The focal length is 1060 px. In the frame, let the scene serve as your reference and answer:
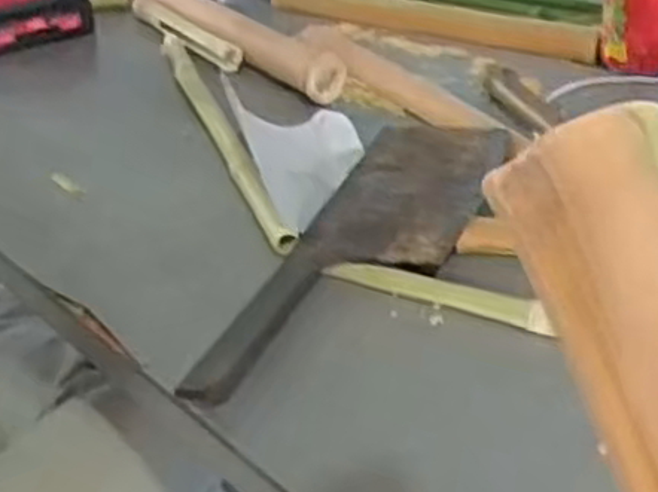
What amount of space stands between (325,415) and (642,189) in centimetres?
32.8

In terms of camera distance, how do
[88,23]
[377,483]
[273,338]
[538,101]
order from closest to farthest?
1. [377,483]
2. [273,338]
3. [538,101]
4. [88,23]

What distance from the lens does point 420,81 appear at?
0.812 meters

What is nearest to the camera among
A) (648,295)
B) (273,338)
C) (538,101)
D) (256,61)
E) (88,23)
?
(648,295)

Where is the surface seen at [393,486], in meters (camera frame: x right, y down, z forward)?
(0.028, 0.105, 0.458)

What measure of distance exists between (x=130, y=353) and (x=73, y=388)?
19.6cm

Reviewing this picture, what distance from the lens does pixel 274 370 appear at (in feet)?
1.731

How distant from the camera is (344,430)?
0.487m

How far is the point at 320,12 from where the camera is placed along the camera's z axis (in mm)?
951

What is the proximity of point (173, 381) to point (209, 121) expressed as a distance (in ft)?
0.930

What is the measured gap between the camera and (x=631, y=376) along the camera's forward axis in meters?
0.185

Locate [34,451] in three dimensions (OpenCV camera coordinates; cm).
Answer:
(-19.6, 13.7, 70.4)

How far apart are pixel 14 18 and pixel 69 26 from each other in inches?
1.96

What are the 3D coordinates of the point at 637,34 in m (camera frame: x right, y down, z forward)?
(0.225, -0.154, 0.777)

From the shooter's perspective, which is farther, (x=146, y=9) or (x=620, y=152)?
(x=146, y=9)

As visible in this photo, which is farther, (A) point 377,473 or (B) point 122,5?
(B) point 122,5

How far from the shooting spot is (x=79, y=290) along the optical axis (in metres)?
0.586

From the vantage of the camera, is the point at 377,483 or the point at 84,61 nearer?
the point at 377,483

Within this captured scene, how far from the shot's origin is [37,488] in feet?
2.178

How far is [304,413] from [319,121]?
29.0cm

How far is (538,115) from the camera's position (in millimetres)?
738

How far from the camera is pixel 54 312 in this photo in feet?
1.897
